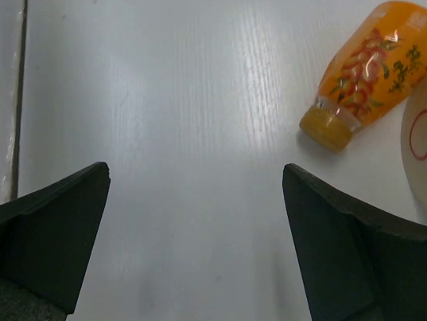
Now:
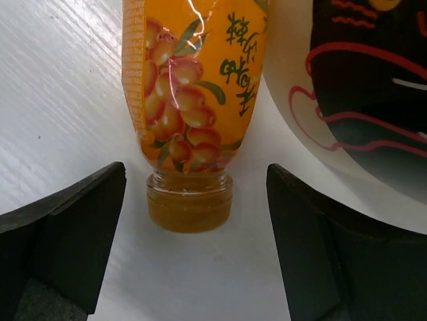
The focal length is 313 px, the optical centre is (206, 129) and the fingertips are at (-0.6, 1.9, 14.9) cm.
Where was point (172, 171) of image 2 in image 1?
[333, 101]
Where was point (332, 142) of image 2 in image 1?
out of view
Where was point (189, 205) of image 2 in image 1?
[332, 121]
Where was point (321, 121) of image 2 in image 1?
out of view
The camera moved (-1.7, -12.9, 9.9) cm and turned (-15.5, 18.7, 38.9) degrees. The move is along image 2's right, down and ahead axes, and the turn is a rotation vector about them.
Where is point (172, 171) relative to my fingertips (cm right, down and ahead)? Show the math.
Match in image 1: (333, 101)
Lens distortion: small
Without the rotation = (333, 101) rotated by (15.5, -18.7, -38.9) degrees = (163, -23)
Parallax in y = -23 − 171 = -194 px
Pixels from centre = -23 − 129 = -152 px
Depth = (focal length × move down − pixels from centre × move ahead) ÷ parallax = (313 × (-12.9) − (-152) × 9.9) ÷ (-194) = (-4037.7 − (-1504.8)) ÷ (-194) = -2532.9 ÷ (-194) = 13.1 cm
Right of the camera = (x − centre x) × depth ÷ focal length = (172 − 206) × 13.1 ÷ 313 = -1.4 cm
Down from the camera = (y − centre y) × depth ÷ focal length = (171 − 129) × 13.1 ÷ 313 = 1.8 cm
From the fingertips = (right, down, depth) − fingertips = (-1.4, 1.8, 13.1) − (-0.6, 1.9, 14.9) = (-0.8, -0.1, -1.8) cm
Between the fingers? maybe
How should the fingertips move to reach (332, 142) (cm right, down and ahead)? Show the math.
Match in image 1: out of view, so can't triangulate
Estimated depth ≈ 14.0 cm
Right of the camera = (x − centre x) × depth ÷ focal length = (332 − 206) × 14.0 ÷ 313 = 5.6 cm
Down from the camera = (y − centre y) × depth ÷ focal length = (142 − 129) × 14.0 ÷ 313 = 0.6 cm
From the fingertips = (right, down, depth) − fingertips = (5.6, 0.6, 14.0) − (-0.6, 1.9, 14.9) = (6.2, -1.3, -0.9) cm
Between the fingers? no
